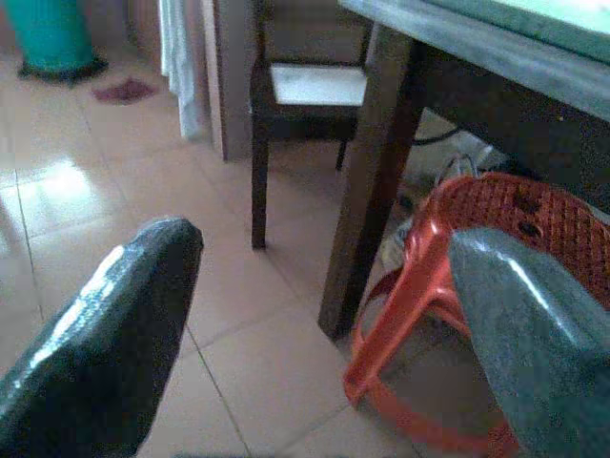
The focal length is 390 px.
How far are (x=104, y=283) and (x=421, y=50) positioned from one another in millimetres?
448

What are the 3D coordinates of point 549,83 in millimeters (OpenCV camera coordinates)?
(189, -109, 298)

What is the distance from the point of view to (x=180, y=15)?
114.5 cm

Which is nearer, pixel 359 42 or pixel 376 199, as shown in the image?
pixel 376 199

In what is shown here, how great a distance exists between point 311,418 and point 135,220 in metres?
0.728

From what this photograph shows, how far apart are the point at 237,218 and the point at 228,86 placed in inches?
16.23

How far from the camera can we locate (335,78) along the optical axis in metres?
0.979

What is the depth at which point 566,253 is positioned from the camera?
50.2 centimetres

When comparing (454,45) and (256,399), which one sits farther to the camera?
(256,399)

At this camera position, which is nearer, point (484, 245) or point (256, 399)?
point (484, 245)

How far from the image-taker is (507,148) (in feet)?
1.261

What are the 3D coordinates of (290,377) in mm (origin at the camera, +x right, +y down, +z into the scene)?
(-35, 329, 819)

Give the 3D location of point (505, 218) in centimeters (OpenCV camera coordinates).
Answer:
(28.2, -0.7, 54.3)

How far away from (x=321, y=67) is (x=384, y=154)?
1.931 feet

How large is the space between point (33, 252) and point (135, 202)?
29.2 centimetres

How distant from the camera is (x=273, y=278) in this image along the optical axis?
1.000 m

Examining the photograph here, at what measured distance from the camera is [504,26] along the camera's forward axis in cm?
33.8

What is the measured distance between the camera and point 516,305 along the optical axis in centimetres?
7.3

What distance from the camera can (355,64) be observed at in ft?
3.486

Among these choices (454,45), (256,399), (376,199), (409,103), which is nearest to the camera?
(454,45)

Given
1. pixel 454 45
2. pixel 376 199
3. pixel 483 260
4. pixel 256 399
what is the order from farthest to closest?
1. pixel 256 399
2. pixel 376 199
3. pixel 454 45
4. pixel 483 260

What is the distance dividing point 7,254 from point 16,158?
452mm

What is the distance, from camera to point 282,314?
3.039 feet
